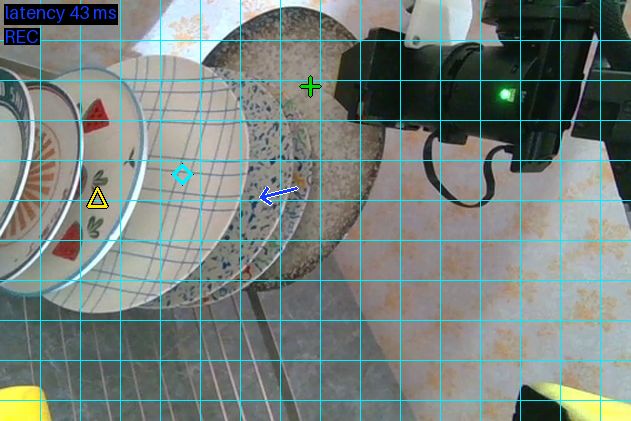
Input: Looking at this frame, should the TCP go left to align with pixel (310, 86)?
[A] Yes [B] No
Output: [B]
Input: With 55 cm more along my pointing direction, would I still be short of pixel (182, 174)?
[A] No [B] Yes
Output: [A]
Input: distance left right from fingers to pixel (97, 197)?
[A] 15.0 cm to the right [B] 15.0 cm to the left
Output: [B]
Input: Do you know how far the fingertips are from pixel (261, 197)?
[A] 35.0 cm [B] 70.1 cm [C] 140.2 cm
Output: [A]
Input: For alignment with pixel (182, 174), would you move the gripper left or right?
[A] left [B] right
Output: [A]
